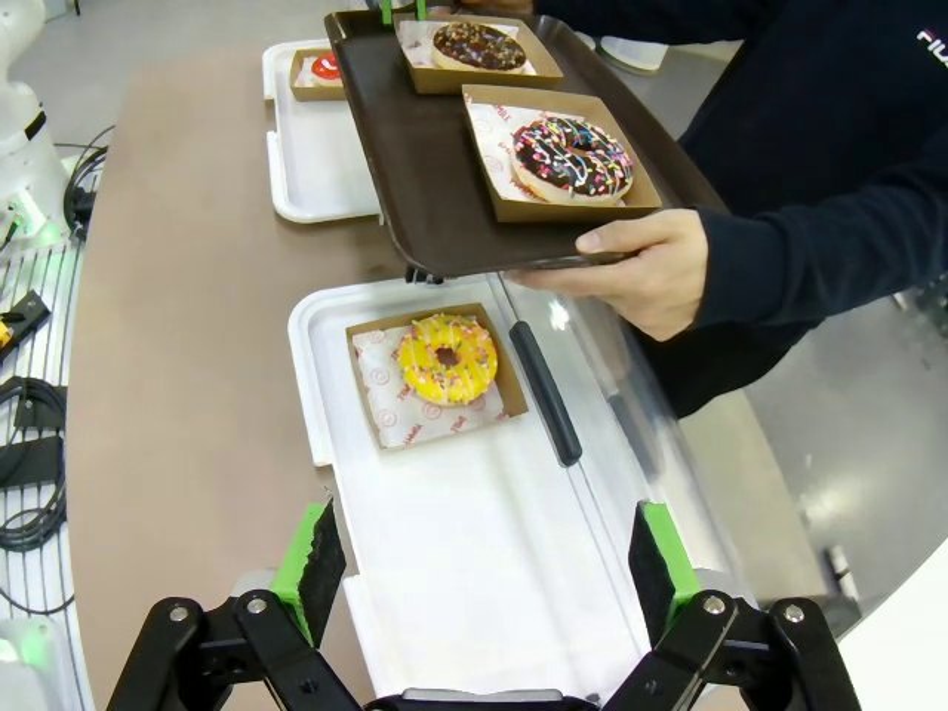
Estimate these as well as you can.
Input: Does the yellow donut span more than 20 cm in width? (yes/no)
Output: No
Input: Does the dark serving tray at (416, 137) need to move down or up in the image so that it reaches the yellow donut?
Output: down
